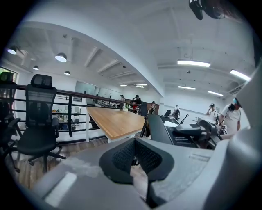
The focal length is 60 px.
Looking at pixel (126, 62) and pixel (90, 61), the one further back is pixel (90, 61).
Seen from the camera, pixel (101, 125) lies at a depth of 0.52 meters.
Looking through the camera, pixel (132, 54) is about 1.72 meters away.
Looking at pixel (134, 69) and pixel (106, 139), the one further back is pixel (134, 69).
